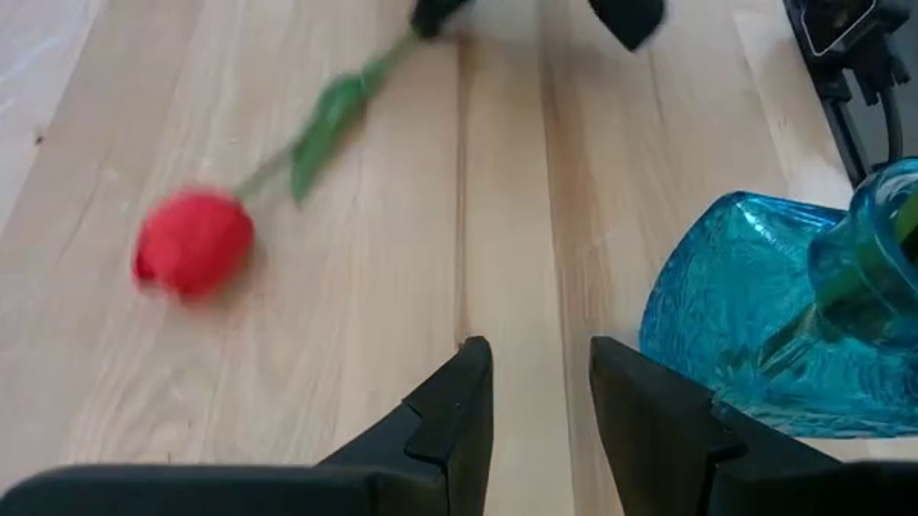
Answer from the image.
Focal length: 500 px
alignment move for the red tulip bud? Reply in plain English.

Correction is 5.0 inches to the left and 0.1 inches up.

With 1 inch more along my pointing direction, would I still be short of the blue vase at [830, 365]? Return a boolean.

false

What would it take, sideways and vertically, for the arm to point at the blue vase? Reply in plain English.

3.0 inches to the right and 0.3 inches down to line up with the blue vase.

